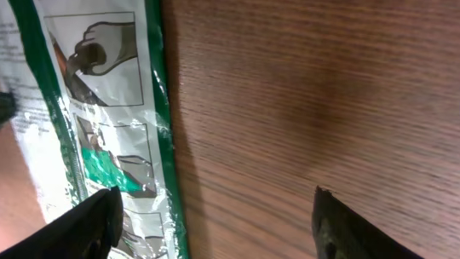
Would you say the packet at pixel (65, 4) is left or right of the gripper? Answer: left
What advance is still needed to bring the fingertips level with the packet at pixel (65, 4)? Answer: 5.2 cm
